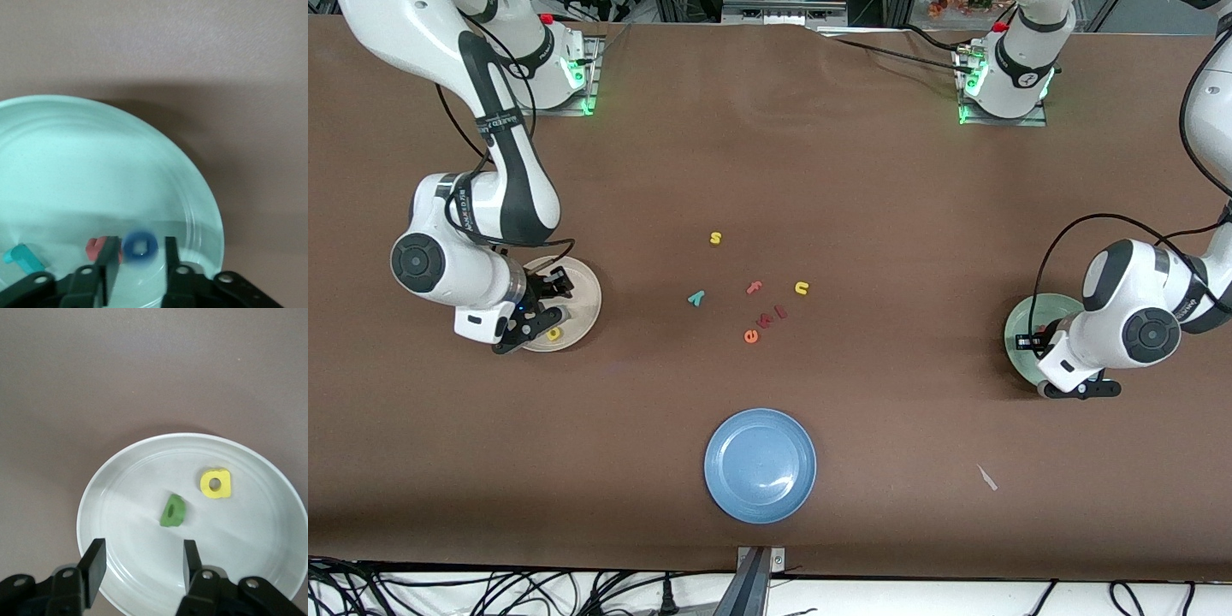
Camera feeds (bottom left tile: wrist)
**Question:** What distance is the beige plate near (275, 520) from the camera at? Round it.
**Answer:** 0.21m

**Question:** how much do we translate the arm in the plane normal to the approach direction to target the beige plate near (275, 520)
Round it.
**Answer:** 0.11m to the right / 0.01m up

